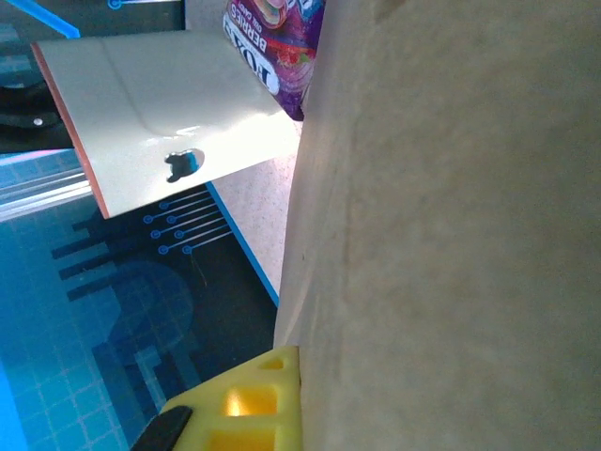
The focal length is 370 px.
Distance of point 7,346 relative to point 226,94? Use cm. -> ~53.4cm
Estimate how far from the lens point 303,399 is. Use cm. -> ~6.9cm
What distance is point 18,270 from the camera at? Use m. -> ~0.614m
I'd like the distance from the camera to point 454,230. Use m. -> ~0.055m
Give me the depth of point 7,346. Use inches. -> ~21.9in
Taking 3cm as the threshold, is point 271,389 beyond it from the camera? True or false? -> True
